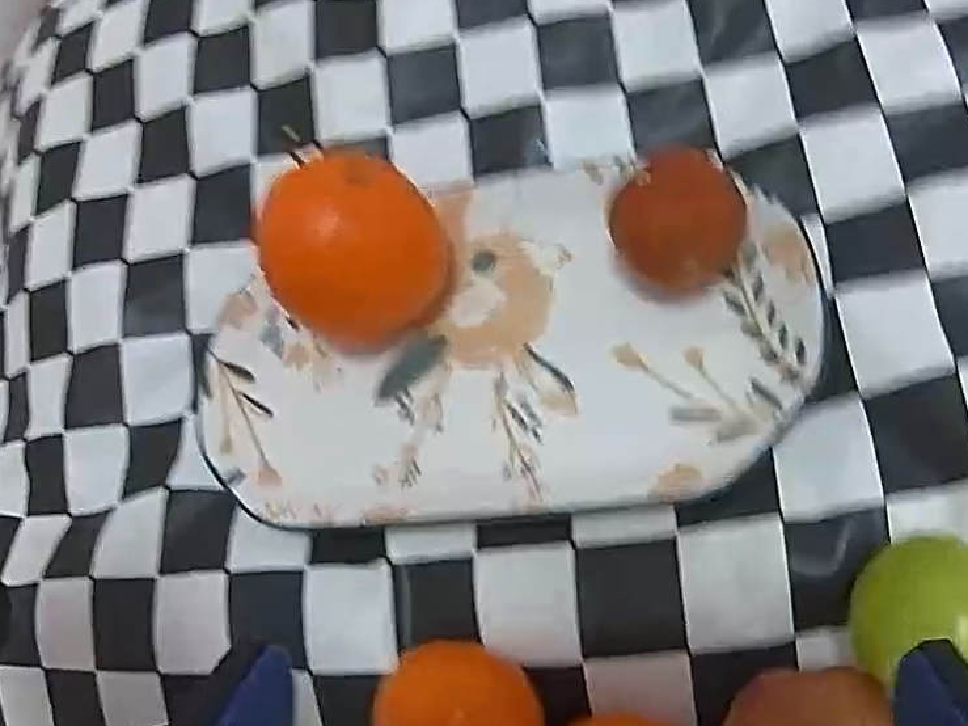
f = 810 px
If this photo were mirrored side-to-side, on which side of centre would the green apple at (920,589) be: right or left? left
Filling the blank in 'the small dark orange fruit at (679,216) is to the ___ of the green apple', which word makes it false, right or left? right
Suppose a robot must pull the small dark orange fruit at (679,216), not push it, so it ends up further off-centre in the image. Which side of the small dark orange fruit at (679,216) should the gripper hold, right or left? right
